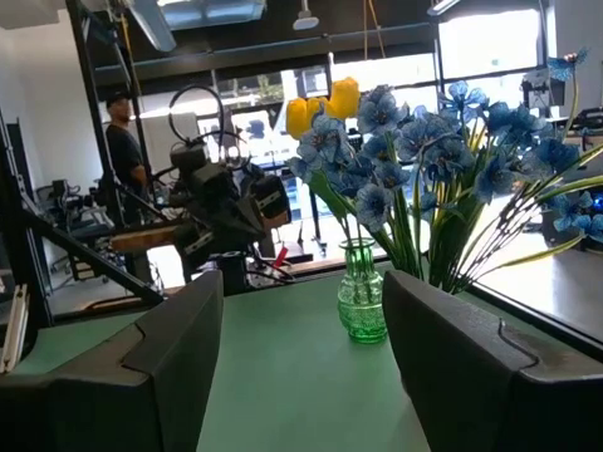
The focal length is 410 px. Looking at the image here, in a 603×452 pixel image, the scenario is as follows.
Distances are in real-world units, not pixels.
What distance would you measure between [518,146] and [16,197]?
0.737 m

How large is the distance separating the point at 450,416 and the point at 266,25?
193.02 inches

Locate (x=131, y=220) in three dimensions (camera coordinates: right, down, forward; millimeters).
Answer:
(-908, -30, 2118)

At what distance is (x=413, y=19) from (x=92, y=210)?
4196mm

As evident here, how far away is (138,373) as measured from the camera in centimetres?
5.6

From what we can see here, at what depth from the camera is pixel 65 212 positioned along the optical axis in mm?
1851

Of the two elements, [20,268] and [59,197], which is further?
[59,197]

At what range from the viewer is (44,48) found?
368.0 centimetres

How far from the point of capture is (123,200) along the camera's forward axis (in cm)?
219.9

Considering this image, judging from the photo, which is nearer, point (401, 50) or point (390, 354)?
point (390, 354)

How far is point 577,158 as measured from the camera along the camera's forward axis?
1.019 feet

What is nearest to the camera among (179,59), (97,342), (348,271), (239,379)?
(239,379)

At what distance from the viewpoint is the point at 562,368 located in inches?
2.42

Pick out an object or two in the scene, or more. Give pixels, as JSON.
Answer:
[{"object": "person", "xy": [127, 139]}]

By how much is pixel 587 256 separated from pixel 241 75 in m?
3.611

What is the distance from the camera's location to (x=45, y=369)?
575 mm

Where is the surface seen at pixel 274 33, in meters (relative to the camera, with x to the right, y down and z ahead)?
(-0.303, -2.120, 4.449)

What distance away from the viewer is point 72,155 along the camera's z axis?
3.765 m
